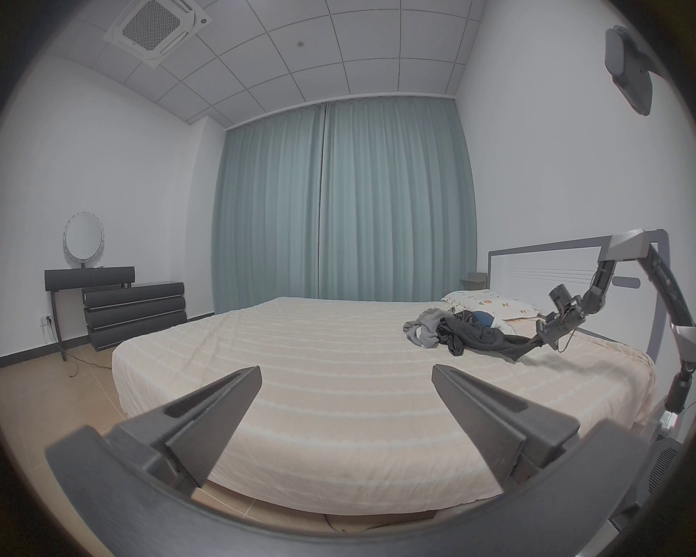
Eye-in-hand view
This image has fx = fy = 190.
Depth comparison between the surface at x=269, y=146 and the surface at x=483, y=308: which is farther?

The surface at x=269, y=146.

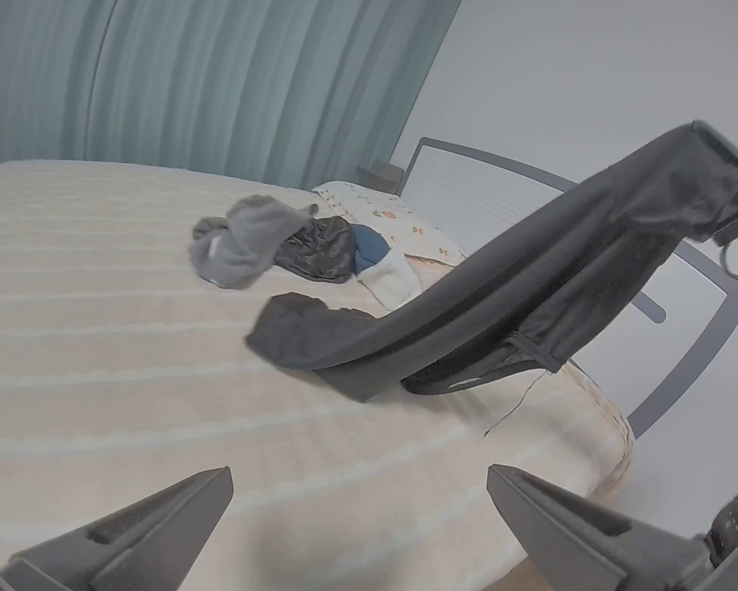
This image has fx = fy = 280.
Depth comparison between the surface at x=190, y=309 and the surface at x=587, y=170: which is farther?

The surface at x=587, y=170.

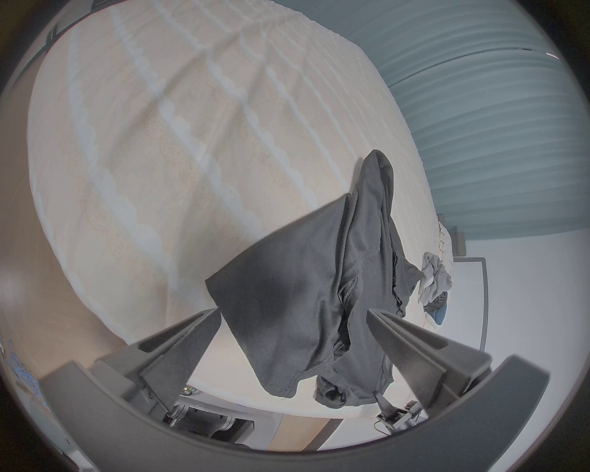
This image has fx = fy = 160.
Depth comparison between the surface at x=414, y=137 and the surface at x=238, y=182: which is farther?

The surface at x=414, y=137.

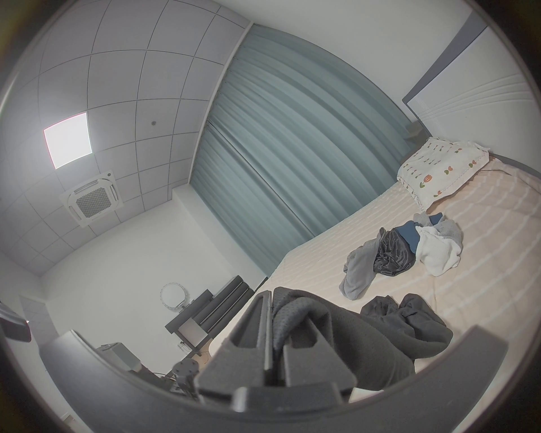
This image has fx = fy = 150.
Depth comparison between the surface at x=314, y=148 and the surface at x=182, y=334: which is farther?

The surface at x=182, y=334.

